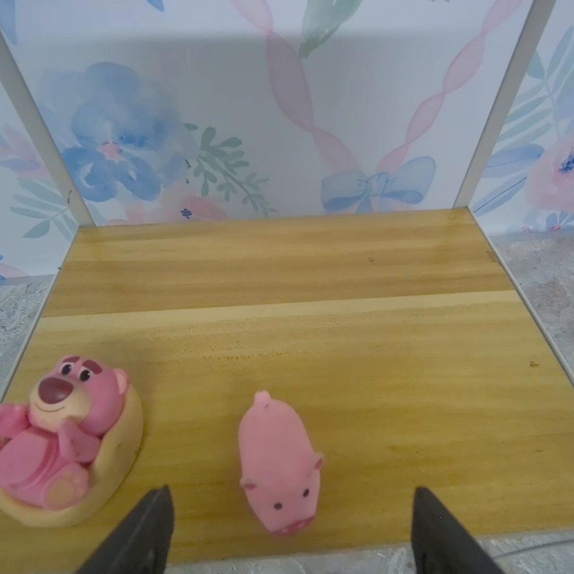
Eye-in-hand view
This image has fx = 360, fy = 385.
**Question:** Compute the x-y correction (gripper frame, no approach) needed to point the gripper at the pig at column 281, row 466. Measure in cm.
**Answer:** Left 0.3 cm, down 2.7 cm.

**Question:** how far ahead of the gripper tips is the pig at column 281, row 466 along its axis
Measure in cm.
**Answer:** 3.2 cm.

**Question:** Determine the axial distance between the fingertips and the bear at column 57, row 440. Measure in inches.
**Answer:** 1.4 in.

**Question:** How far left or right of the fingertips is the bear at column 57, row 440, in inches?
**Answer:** Left 3.5 in.

